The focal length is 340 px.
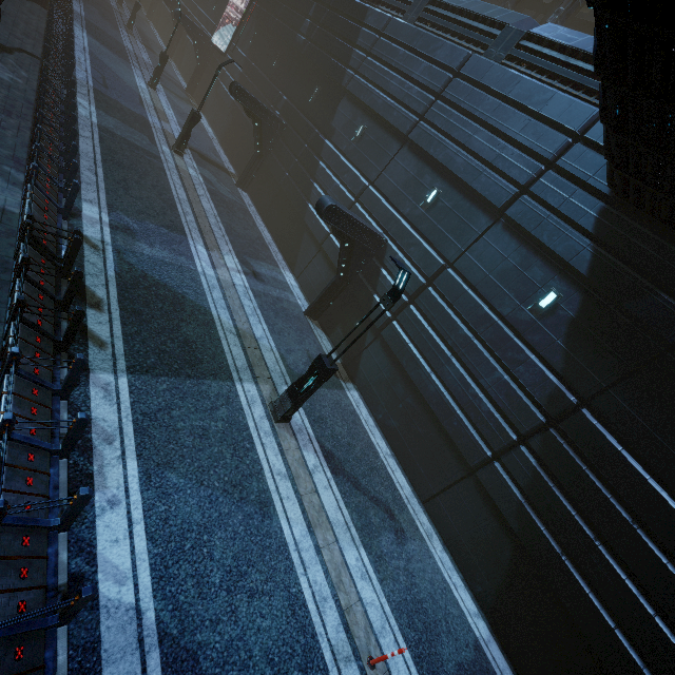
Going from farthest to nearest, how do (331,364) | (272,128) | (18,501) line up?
(272,128), (331,364), (18,501)

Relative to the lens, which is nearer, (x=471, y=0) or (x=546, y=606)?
(x=546, y=606)

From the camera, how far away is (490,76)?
40.3 ft

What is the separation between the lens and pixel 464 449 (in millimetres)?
10773

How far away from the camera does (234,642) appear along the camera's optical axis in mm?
5605

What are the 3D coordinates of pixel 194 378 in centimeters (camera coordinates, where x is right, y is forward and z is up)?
(-376, 888, -107)

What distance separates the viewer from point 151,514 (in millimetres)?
6094

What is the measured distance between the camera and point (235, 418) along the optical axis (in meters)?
8.87

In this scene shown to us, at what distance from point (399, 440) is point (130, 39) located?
42621 mm

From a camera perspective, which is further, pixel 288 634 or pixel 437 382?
pixel 437 382

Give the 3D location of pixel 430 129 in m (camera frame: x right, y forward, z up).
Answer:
(3.78, 13.66, 8.43)

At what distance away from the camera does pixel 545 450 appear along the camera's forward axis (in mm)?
9367

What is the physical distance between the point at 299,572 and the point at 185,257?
10682 mm

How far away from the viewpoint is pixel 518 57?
1219 centimetres

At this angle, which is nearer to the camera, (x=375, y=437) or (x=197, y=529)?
(x=197, y=529)

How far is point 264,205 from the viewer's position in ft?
69.6

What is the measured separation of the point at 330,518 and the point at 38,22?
97.7 feet

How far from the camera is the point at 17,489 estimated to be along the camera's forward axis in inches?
184

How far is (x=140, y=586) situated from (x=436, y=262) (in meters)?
11.9

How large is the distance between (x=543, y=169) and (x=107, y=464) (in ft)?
45.7

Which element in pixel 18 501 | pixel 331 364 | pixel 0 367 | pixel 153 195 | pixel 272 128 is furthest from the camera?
pixel 272 128

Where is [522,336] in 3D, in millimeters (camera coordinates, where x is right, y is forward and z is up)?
(5810, 10594, 17)

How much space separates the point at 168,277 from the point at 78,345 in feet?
13.8
